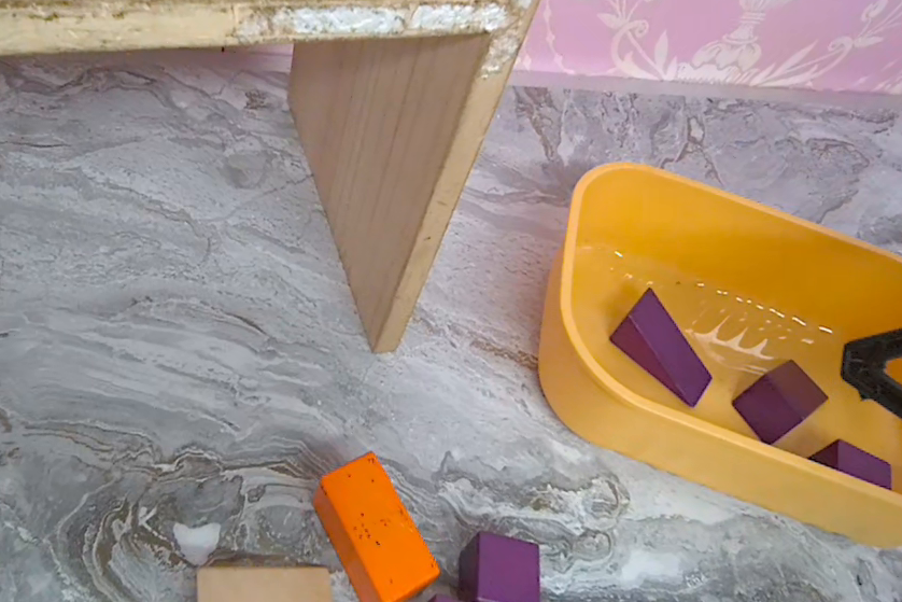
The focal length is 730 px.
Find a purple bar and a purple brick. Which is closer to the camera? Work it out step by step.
Purple bar: pixel (499, 563), depth ≈ 32.4 cm
Purple brick: pixel (650, 339), depth ≈ 42.2 cm
Compare the depths: 32.4 < 42.2
Answer: purple bar
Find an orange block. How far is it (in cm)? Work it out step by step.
Location: (370, 528)
Edges: (339, 556), (410, 516)
Size in pixels = √((410 - 339)² + (556 - 516)²) = 81 px
Physical size ≈ 3.5 cm
Depth = focal length × physical size / size in pixels = 730 × 3.5 / 81 = 31.5 cm
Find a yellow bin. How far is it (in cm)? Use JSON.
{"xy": [765, 285], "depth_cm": 46.8}
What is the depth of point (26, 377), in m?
0.361
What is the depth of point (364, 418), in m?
0.384
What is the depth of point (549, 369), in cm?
39.1
